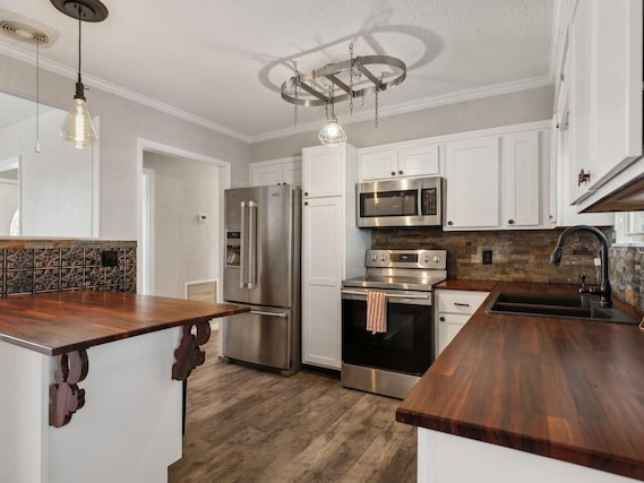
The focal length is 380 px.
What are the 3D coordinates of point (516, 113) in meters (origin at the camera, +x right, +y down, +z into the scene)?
(1.55, -1.02, 3.01)

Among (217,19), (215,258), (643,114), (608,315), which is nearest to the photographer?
(643,114)

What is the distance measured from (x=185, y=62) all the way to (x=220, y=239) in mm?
1820

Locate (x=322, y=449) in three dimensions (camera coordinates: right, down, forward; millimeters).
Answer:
(-1, 1232, 2228)

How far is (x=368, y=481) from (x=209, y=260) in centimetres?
388

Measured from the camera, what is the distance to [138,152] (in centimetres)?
315

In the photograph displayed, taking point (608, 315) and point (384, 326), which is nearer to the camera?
point (608, 315)

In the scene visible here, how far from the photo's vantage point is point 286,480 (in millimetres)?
1937

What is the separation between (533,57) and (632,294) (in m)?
1.68

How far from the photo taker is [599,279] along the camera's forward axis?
275 centimetres

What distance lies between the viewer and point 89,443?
147cm

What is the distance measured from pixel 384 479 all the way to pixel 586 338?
49.6 inches

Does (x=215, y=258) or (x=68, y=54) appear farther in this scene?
(x=215, y=258)

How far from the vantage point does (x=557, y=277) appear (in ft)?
9.70

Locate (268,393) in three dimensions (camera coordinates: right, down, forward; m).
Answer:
(-0.44, 1.24, 3.08)

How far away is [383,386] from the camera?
300cm

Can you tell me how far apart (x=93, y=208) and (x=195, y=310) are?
1.61 m

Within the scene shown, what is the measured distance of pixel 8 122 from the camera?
2479 mm

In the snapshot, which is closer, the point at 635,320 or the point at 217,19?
the point at 635,320

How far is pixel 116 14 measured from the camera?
205 cm

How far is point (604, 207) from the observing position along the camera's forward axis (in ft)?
3.92

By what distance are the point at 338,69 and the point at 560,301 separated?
197 centimetres

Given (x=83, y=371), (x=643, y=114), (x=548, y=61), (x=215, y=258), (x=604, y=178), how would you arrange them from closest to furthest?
1. (x=643, y=114)
2. (x=604, y=178)
3. (x=83, y=371)
4. (x=548, y=61)
5. (x=215, y=258)
